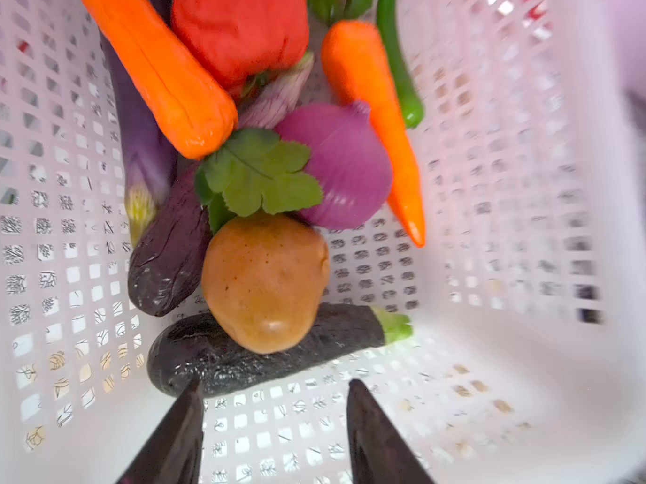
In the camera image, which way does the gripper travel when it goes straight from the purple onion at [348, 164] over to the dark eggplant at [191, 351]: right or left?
Left.
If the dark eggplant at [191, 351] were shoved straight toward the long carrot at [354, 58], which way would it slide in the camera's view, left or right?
Right.
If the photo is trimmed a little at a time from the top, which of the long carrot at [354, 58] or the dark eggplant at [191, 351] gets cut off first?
The long carrot.
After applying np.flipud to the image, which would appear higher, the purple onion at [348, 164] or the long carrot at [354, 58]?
The purple onion.
